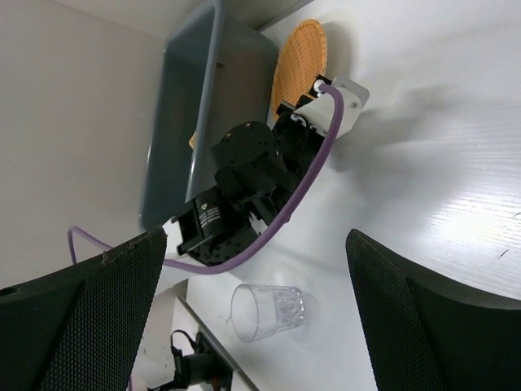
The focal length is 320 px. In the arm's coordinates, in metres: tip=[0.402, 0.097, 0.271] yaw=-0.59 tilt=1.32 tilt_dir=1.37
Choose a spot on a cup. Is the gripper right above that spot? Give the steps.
Cup: pixel (264, 309)
Spot straight below the gripper: (498, 252)
Error right in the image ≈ -0.272 m
Error up in the image ≈ -0.069 m
Image right, in the arm's axes = (cos(yaw), sin(yaw)) = (cos(-0.59), sin(-0.59)) = (0.831, -0.556)
Image up, in the arm's axes = (-sin(yaw), cos(yaw)) = (0.556, 0.831)
Move = error right × image right + error up × image up = -0.272 × (0.831, -0.556) + (-0.069) × (0.556, 0.831) = (-0.264, 0.094) m
New position = tip + move = (0.402, 0.097) + (-0.264, 0.094) = (0.138, 0.191) m
Distance to move = √((-0.264)² + 0.094²) = 0.280 m
Lined up (within 0.02 m)? 0.280 ≥ 0.02, so no
